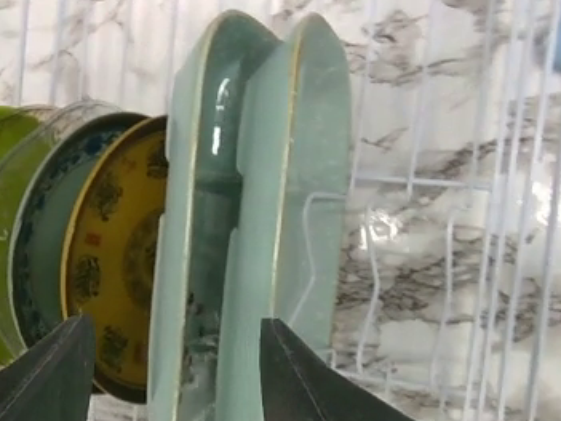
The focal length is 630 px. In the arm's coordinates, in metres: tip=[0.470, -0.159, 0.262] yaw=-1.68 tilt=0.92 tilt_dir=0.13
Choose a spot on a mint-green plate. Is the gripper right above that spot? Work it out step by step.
Mint-green plate: at (235, 45)
Where the gripper would land: (260, 304)
Offset right in the image ≈ -0.010 m
Offset up in the image ≈ 0.102 m
Image right, in the arm's axes = (cos(yaw), sin(yaw)) = (cos(-1.68), sin(-1.68)) = (-0.109, -0.994)
Image up, in the arm's axes = (-sin(yaw), cos(yaw)) = (0.994, -0.109)
Move = offset right * image right + offset up * image up = -0.010 * (-0.109, -0.994) + 0.102 * (0.994, -0.109) = (0.102, -0.001) m
Goal = tip + move = (0.470, -0.159) + (0.102, -0.001) = (0.572, -0.160) m
Length of the move = sqrt(0.102^2 + (-0.001)^2) = 0.102 m
Lined up (within 0.02 m)? 0.102 >= 0.02, so no
